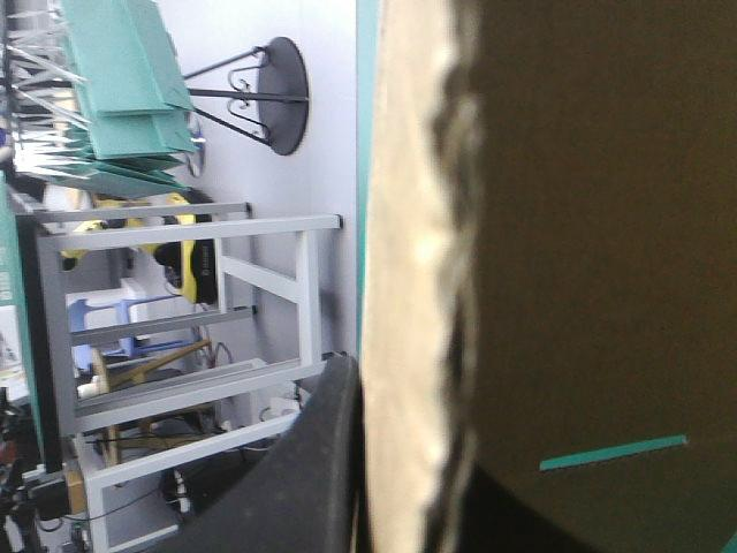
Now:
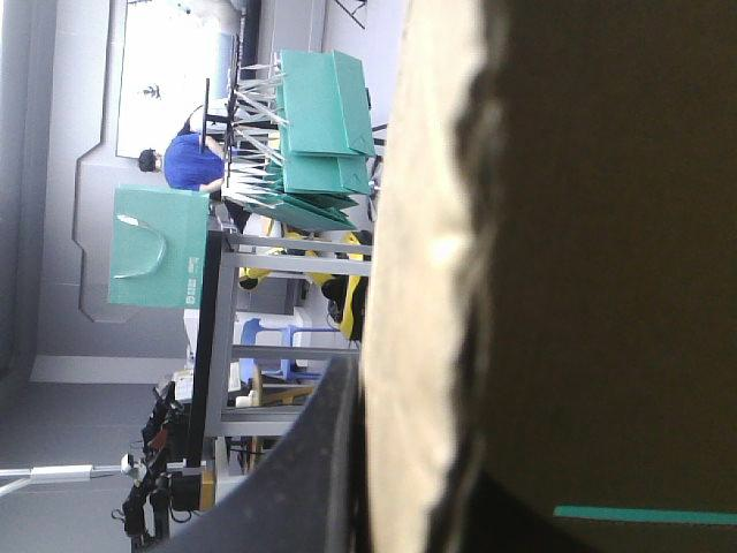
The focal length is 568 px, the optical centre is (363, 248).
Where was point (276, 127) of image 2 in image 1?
[70, 85]
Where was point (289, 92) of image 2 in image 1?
[79, 43]
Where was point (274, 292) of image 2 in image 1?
[94, 266]
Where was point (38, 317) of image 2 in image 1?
out of view
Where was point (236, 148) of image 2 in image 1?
[23, 113]
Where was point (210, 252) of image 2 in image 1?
[22, 241]
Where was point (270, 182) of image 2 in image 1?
[75, 150]
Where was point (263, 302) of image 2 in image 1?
[83, 280]
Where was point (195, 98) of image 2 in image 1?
out of view
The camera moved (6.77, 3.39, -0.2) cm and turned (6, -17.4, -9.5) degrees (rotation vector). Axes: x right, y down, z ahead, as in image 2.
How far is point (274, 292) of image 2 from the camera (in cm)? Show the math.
Match in image 1: (94, 266)
Lens distortion: small
With the camera's turn undone = (94, 266) rotated by (-6, 17.4, 9.5) degrees = (278, 294)
Parallax in x = 278 - 274 = 4 px, too small to triangulate
Depth ≈ 555.2 cm
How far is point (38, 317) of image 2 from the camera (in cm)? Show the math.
Match in image 1: out of view, so can't triangulate
Depth ≈ 601.0 cm
